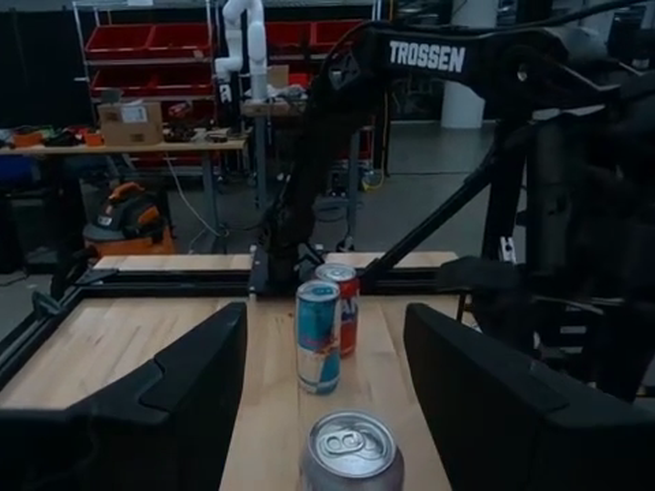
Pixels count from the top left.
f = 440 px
As for pixel (476, 30) and pixel (385, 222), the farther away is pixel (385, 222).
Pixel (425, 138) is at a depth of 5.35 m.
Pixel (426, 198) lies at roughly 3.76 m from the camera.
Between pixel (445, 184) and pixel (90, 101), the nearer to the camera turns out to be pixel (90, 101).
The distance between the lens and pixel (444, 137) is 5.42 m.
